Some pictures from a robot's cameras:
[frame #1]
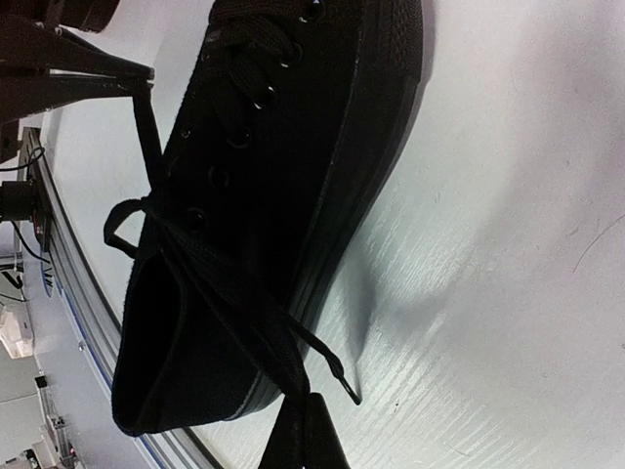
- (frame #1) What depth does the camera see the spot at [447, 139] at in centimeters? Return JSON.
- {"answer_cm": 10.7}
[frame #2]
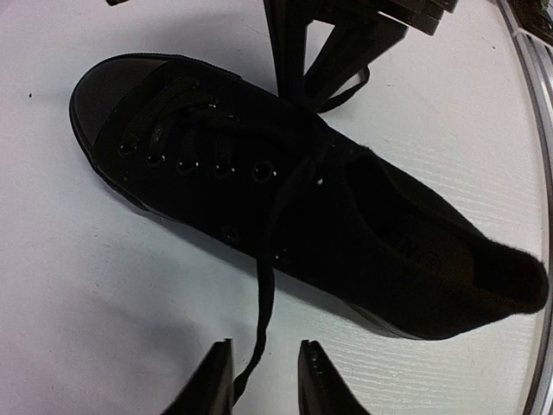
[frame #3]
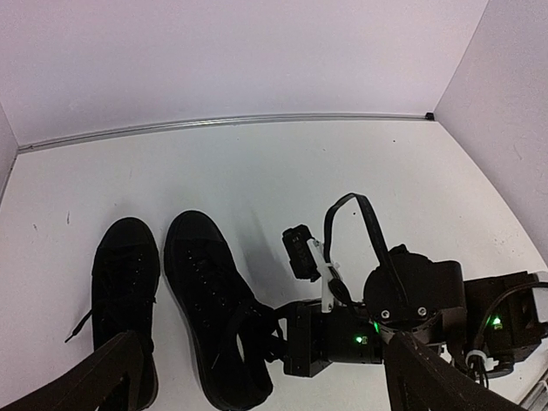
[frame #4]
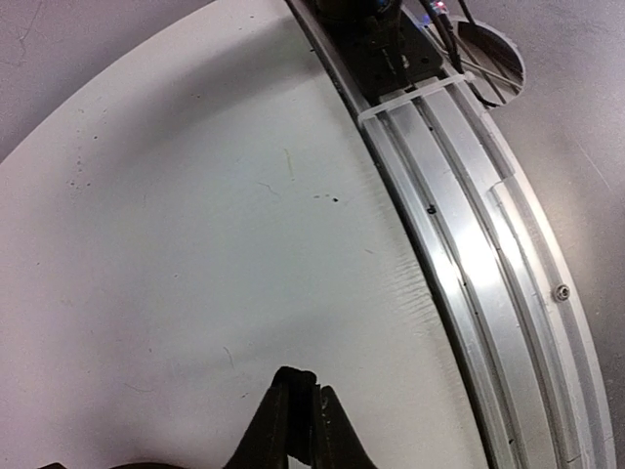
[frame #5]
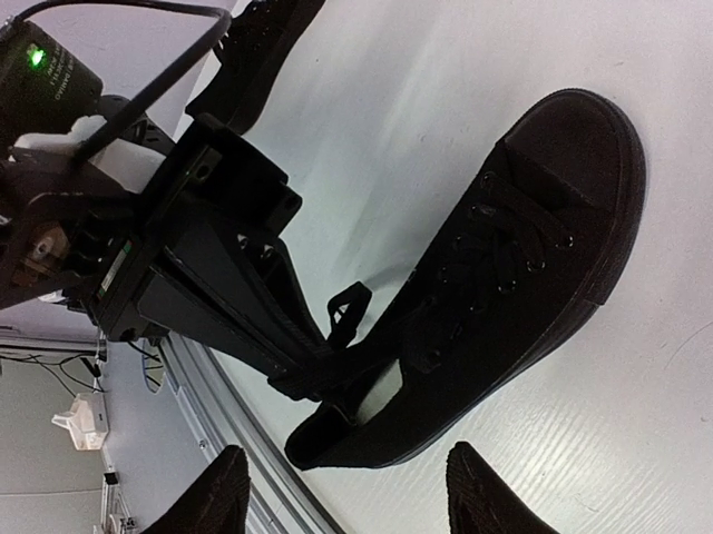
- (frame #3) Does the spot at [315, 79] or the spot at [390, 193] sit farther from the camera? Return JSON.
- {"answer": "spot at [315, 79]"}
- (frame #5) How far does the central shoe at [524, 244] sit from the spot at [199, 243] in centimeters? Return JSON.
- {"answer_cm": 13.1}
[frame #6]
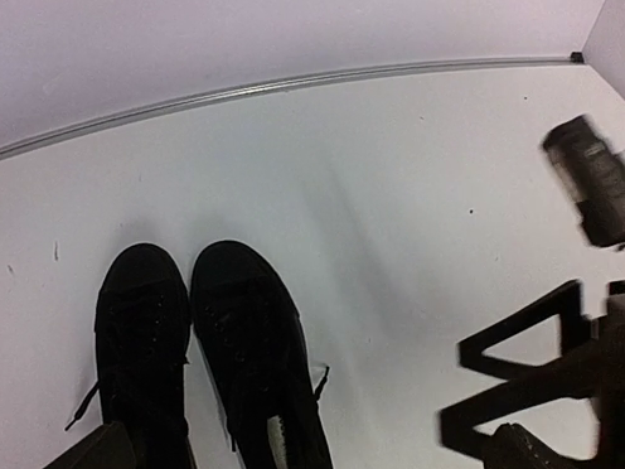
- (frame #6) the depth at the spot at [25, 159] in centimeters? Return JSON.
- {"answer_cm": 49.9}
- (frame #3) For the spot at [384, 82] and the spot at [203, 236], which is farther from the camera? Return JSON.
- {"answer": "spot at [384, 82]"}
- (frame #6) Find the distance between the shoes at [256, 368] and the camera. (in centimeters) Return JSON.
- {"answer_cm": 32.7}
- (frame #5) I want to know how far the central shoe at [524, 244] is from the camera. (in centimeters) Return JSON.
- {"answer_cm": 15.5}
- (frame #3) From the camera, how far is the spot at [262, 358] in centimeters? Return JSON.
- {"answer_cm": 28.5}
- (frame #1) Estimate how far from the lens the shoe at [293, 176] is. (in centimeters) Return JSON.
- {"answer_cm": 10.5}
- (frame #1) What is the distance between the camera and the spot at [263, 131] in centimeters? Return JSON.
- {"answer_cm": 10.4}
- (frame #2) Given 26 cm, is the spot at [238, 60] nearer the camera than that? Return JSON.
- {"answer": true}
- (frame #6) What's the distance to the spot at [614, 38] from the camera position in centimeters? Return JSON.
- {"answer_cm": 66.8}
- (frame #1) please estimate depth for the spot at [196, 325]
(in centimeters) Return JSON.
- {"answer_cm": 10.9}
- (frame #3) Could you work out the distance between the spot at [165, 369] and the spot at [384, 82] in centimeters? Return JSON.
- {"answer_cm": 77.7}
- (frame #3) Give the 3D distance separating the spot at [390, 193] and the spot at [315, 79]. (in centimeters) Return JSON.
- {"answer_cm": 30.8}
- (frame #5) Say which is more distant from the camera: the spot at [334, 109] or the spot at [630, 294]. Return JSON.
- {"answer": "spot at [334, 109]"}
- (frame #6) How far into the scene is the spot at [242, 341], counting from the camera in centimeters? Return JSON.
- {"answer_cm": 34.0}
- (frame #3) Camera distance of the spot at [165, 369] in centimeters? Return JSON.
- {"answer_cm": 29.4}
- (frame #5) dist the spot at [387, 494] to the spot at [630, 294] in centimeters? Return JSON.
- {"answer_cm": 19.9}
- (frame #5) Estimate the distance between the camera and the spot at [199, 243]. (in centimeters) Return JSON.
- {"answer_cm": 12.7}
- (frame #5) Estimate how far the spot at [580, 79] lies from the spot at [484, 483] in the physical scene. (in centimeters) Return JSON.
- {"answer_cm": 22.1}
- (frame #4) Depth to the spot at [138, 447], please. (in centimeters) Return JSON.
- {"answer_cm": 22.5}
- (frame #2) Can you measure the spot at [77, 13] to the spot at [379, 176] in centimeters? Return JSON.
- {"answer_cm": 34.4}
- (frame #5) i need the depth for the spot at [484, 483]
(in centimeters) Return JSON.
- {"answer_cm": 6.9}
